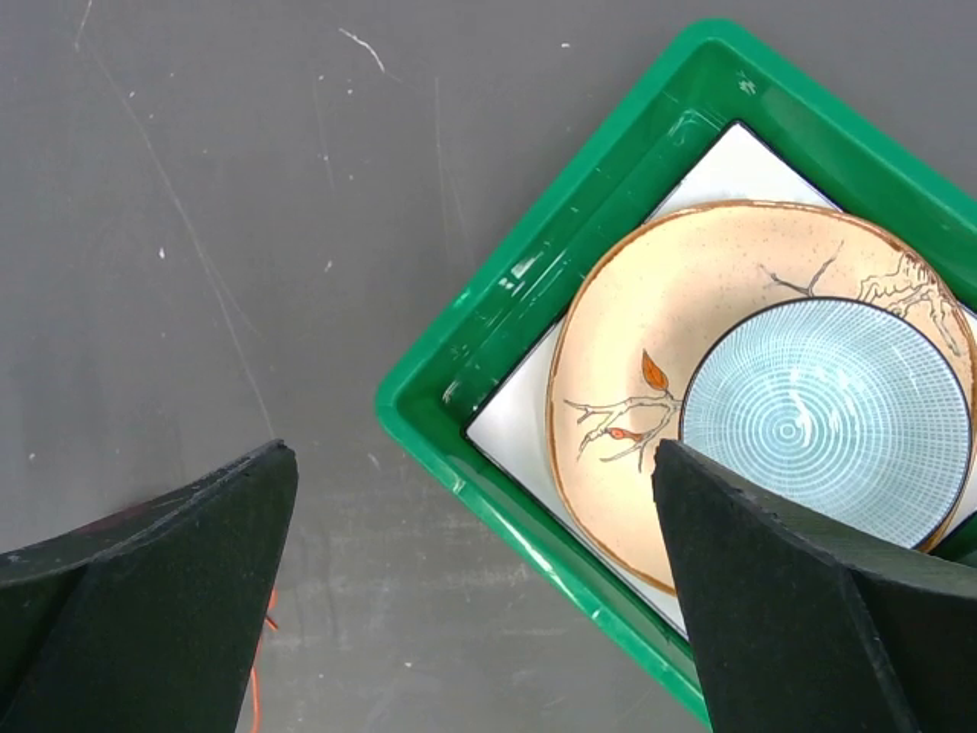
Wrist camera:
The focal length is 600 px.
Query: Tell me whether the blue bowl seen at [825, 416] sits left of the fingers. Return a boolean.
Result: False
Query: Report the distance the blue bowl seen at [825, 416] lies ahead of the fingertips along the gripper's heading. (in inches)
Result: 2.7 in ahead.
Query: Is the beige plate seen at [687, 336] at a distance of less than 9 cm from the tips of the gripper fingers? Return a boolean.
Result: False
